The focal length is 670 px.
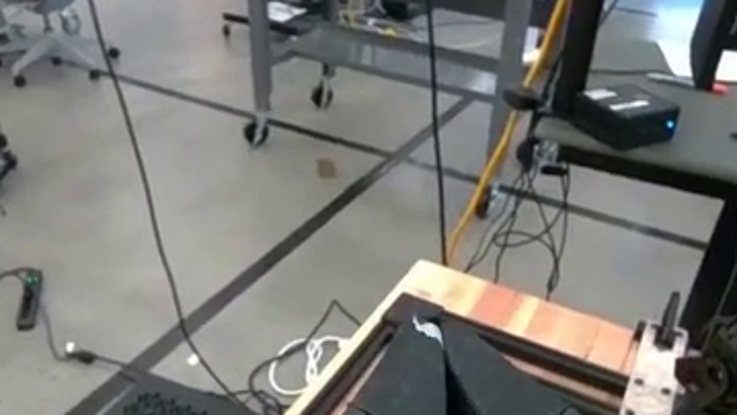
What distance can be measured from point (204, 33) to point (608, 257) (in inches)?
130.13

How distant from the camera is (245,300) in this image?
7.421 feet

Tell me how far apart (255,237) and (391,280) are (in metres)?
0.58

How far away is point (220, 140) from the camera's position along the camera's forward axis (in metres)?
3.34

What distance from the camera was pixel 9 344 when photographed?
2033 millimetres

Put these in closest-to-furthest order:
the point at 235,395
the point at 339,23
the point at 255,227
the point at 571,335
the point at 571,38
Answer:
the point at 571,335, the point at 571,38, the point at 235,395, the point at 255,227, the point at 339,23

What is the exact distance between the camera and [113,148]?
3237 millimetres

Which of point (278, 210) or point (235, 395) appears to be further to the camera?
point (278, 210)

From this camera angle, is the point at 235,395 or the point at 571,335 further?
the point at 235,395

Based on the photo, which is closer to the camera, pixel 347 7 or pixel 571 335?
pixel 571 335

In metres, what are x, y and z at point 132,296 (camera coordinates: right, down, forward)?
(-0.804, 0.306, 2.273)

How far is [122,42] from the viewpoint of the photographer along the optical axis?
4.50 metres

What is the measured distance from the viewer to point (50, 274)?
236.1cm

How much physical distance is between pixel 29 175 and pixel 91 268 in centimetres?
82.2

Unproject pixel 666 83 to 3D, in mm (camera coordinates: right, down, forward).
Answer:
(542, -225, 1205)

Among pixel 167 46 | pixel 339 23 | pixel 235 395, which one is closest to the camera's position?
pixel 235 395

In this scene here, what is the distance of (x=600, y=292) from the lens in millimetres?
2371

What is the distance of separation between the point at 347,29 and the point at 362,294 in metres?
1.77

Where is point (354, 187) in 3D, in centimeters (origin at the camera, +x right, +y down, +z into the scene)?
(-6.2, -8.4, 299.6)

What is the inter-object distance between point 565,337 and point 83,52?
3.97 m

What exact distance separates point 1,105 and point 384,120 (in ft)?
6.62

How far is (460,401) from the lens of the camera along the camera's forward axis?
0.08 meters

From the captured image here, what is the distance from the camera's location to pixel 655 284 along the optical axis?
242.5 centimetres
